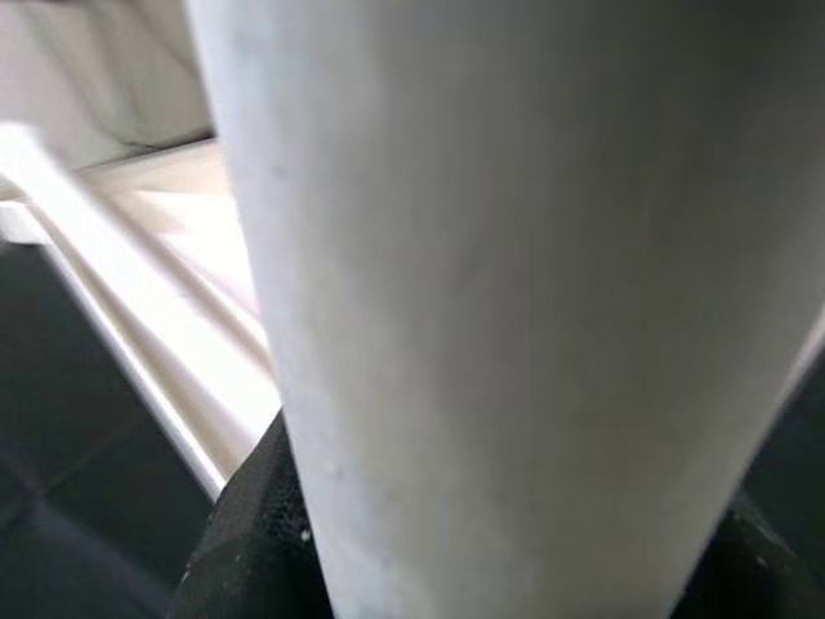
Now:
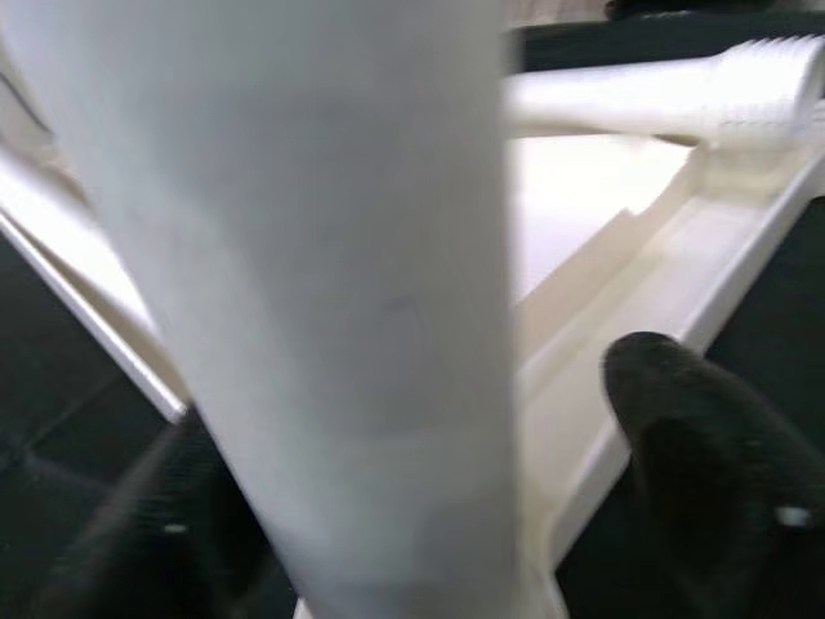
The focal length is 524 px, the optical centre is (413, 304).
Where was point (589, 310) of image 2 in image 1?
hidden
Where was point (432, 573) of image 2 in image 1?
out of view
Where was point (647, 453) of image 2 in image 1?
on the gripper
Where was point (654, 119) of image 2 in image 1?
hidden
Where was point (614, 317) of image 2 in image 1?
hidden
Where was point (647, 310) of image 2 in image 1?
hidden
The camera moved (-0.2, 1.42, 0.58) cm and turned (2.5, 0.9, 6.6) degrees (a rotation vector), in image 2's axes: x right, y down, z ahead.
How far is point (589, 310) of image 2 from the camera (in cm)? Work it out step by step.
In image 1: hidden, so can't triangulate
Depth by eye ≈ 18.5 cm
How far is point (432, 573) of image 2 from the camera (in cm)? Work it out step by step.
In image 1: out of view, so can't triangulate
Depth by eye ≈ 6.2 cm
